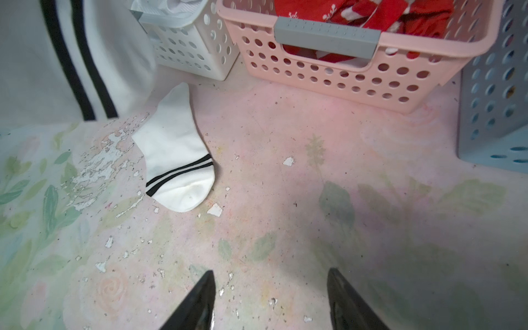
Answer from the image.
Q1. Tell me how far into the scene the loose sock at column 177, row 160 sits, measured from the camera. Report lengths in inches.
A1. About 9.0 inches.

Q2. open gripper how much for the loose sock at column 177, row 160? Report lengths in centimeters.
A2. roughly 8.1 centimeters

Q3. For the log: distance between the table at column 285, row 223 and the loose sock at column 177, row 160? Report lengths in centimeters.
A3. Around 14.9 centimeters.

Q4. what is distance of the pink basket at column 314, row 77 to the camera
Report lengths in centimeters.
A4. Maybe 20.7 centimeters.

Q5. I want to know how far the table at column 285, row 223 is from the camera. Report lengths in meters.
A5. Approximately 0.188 meters.

